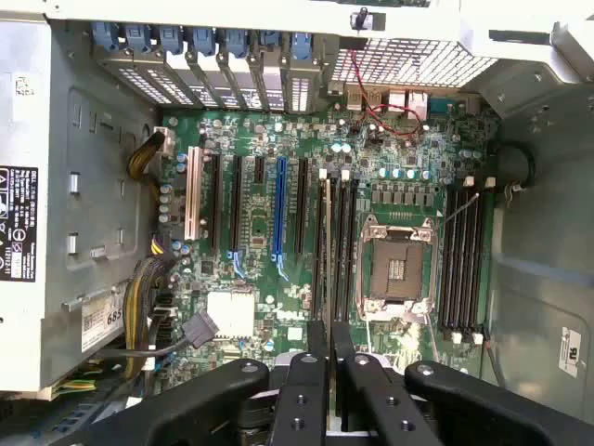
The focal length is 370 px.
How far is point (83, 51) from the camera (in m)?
0.227
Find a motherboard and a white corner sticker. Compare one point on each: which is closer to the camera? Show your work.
Motherboard: at (298, 220), depth ≈ 34.7 cm
White corner sticker: at (570, 338), depth ≈ 25.5 cm
Compare the depths: 25.5 < 34.7
Closer: white corner sticker
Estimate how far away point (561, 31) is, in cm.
21.1
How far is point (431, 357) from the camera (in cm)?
35.6
